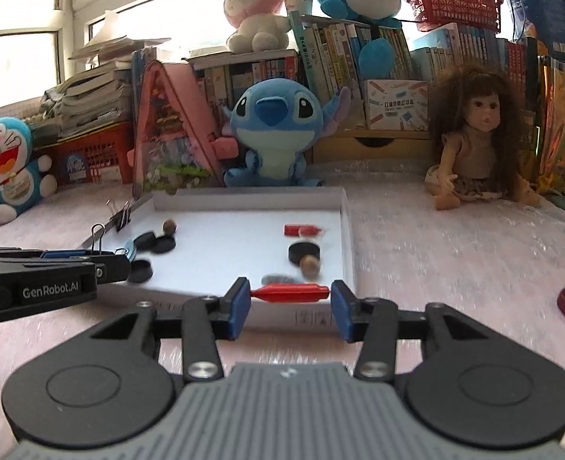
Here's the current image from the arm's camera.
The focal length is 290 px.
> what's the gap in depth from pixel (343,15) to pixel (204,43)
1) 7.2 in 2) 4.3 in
1
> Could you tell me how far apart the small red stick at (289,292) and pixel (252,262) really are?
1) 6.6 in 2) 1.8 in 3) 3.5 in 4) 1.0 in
1
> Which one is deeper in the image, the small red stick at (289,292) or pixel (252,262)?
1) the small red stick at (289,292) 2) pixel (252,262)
2
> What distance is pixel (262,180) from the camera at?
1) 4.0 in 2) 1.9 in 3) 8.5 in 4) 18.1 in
4
